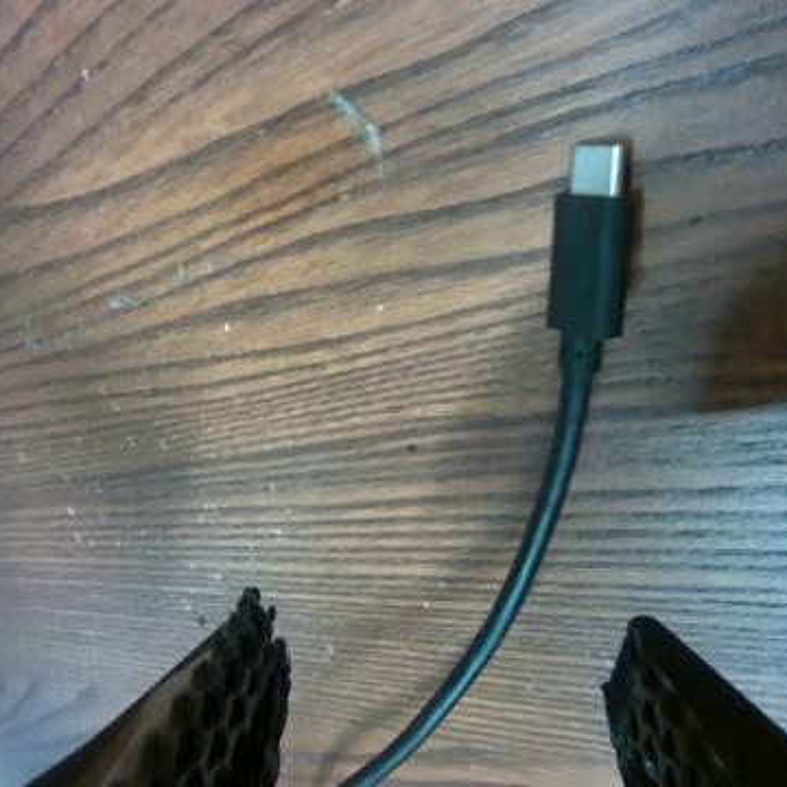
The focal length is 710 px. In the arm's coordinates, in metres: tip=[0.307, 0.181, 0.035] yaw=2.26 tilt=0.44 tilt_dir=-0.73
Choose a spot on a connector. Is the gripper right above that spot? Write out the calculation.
Connector: at (595, 248)
Where the gripper would land: (547, 507)
Error right in the image: about 0.004 m
Error up in the image: about 0.046 m
Image right, in the arm's axes = (cos(yaw), sin(yaw)) = (cos(2.26), sin(2.26)) = (-0.636, 0.772)
Image up, in the arm's axes = (-sin(yaw), cos(yaw)) = (-0.772, -0.636)
Move = error right * image right + error up * image up = 0.004 * (-0.636, 0.772) + 0.046 * (-0.772, -0.636) = (-0.038, -0.026) m
Target = tip + move = (0.307, 0.181) + (-0.038, -0.026) = (0.269, 0.155) m
Distance to move = sqrt((-0.038)^2 + (-0.026)^2) = 0.046 m
Lined up (within 0.02 m)? 0.046 >= 0.02, so no
